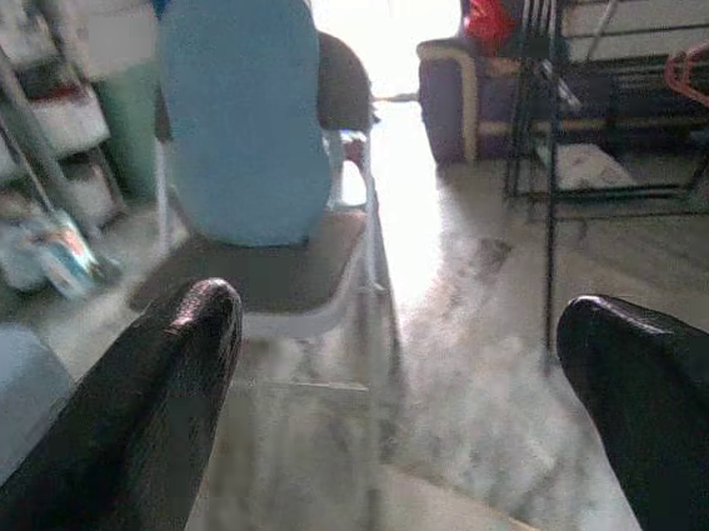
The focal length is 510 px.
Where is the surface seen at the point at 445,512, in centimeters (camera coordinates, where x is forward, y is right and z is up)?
(86.9, 15.8, -43.0)

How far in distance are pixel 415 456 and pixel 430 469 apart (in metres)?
0.040

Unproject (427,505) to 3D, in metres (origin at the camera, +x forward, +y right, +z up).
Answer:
(0.885, 0.128, -0.423)

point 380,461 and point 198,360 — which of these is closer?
point 198,360

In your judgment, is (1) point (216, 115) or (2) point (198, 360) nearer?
(2) point (198, 360)

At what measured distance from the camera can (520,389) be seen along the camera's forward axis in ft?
3.524

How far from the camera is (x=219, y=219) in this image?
910 mm

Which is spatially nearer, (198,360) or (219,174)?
(198,360)

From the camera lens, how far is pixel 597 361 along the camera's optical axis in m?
0.088

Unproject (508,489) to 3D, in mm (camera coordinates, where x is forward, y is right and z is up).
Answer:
(888, 274, -398)

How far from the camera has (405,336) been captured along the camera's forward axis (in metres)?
1.261

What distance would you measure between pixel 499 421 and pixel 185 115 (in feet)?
2.700

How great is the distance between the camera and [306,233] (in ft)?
2.993

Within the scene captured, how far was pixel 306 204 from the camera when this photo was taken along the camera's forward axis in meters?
0.889

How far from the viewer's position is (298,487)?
949 millimetres

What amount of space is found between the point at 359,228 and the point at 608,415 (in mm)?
865

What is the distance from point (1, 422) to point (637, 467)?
239 millimetres

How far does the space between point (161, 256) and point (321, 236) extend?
0.953 ft

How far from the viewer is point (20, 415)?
0.225m

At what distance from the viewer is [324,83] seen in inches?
35.10

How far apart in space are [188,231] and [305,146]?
0.301 m
